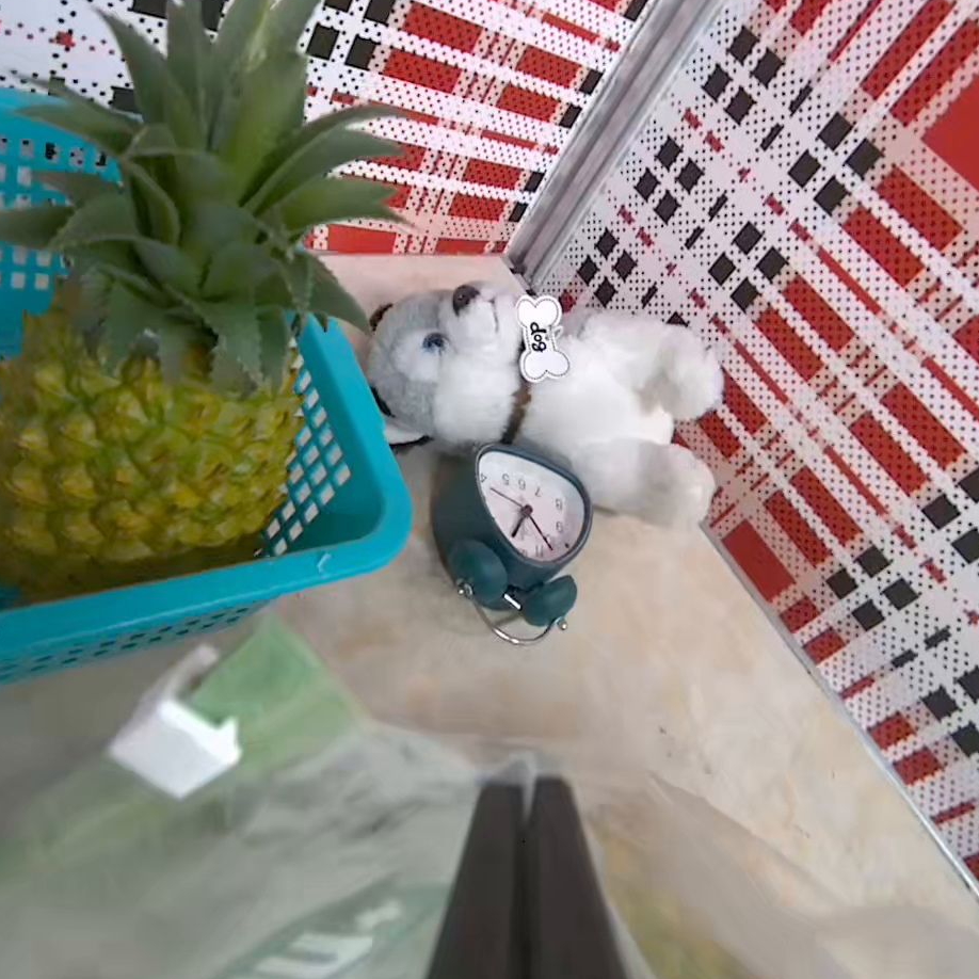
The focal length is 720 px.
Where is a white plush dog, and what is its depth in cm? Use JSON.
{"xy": [448, 351], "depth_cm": 44.5}
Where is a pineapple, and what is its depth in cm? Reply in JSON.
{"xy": [142, 417], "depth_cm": 23.5}
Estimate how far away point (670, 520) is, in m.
0.46
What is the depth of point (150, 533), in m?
0.26
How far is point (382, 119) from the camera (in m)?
0.56
